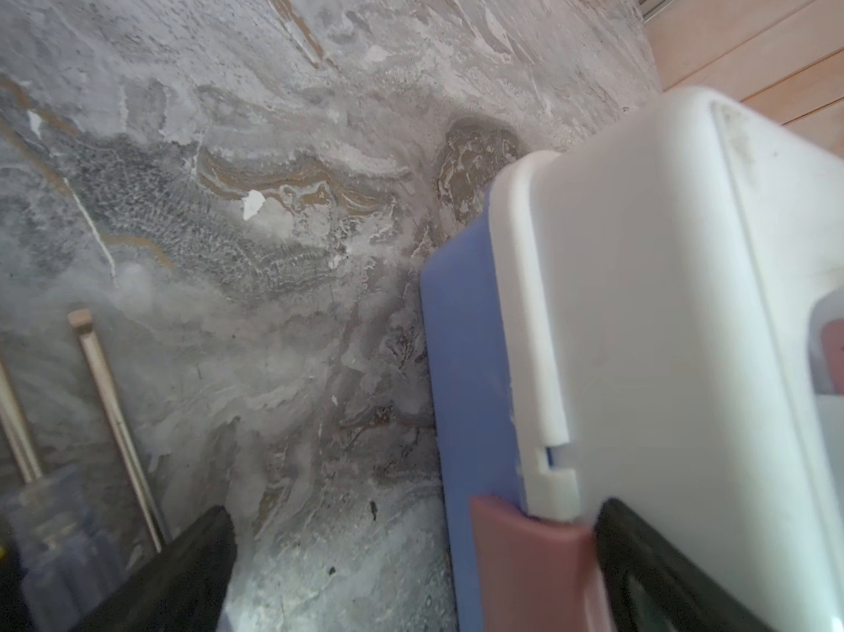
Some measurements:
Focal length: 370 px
In the tool frame, what is the left/right and up/down move toward the pink latch at pixel (531, 561) (mm)? No need to be exact.
=> 33 to the right, 17 down
Where along the depth axis is the pink latch at pixel (531, 561), counting from the camera (mm)? No need to be exact. Just the number.
=> 103
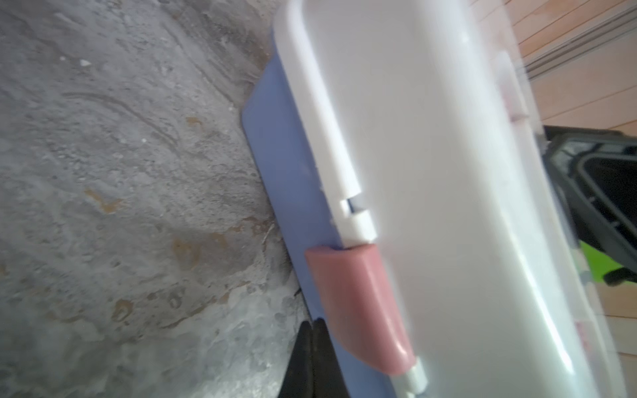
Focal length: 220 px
In the tool frame, what is the left/right and up/down move toward the pink latch at pixel (358, 302) (mm)? No need to be exact.
=> 19 to the right, 14 up
Where along the depth axis is the pink latch at pixel (358, 302), counting from the camera (mm)? No need to be exact. Just the number.
=> 90
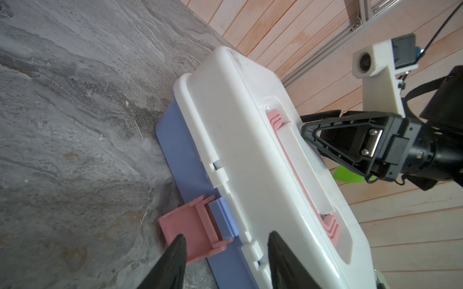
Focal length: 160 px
Where along the depth axis is the pink latch at pixel (180, 223), counting from the camera (mm)? No need to be exact. Just the number.
=> 145
